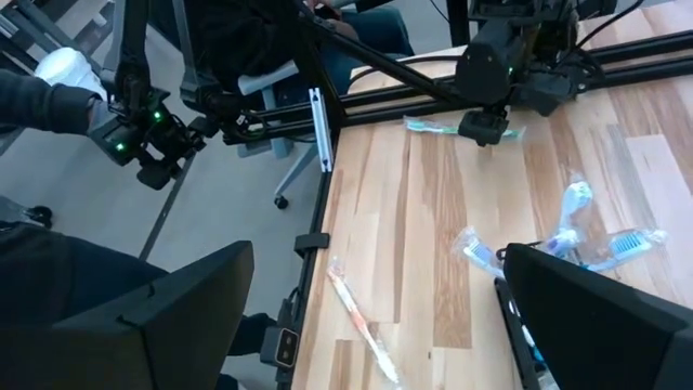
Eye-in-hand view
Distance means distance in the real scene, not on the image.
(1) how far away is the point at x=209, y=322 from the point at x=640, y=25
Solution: 800 mm
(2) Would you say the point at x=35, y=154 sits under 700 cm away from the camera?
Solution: Yes
